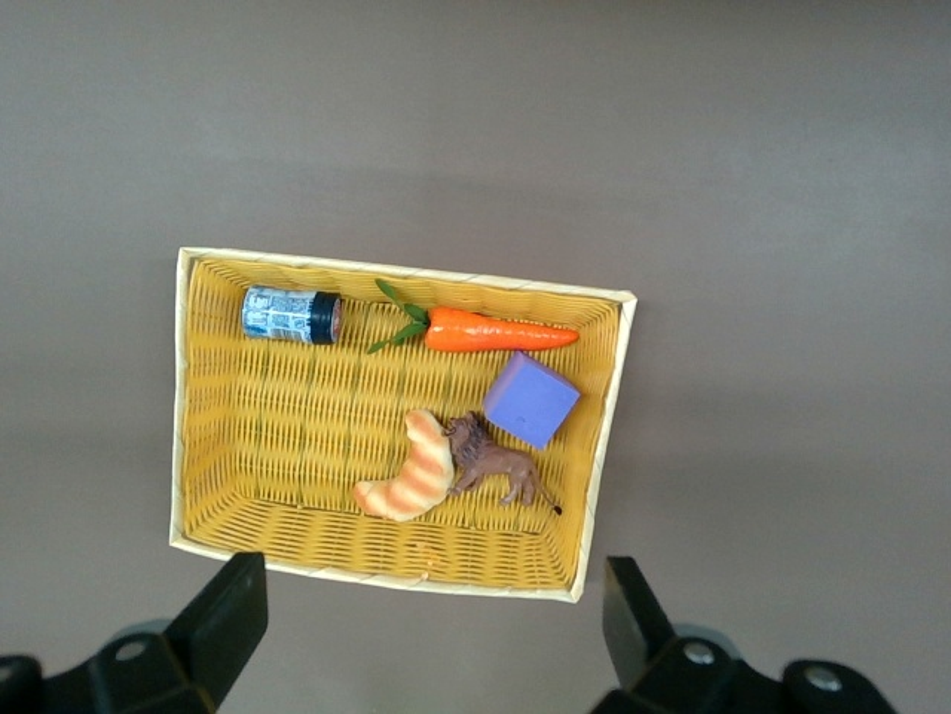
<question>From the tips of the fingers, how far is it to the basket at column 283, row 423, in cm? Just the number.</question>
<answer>44.5</answer>
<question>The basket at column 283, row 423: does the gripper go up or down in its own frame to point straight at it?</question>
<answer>down</answer>
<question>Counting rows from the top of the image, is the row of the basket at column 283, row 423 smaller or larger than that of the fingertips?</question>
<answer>smaller</answer>
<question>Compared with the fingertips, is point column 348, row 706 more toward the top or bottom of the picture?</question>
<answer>bottom</answer>
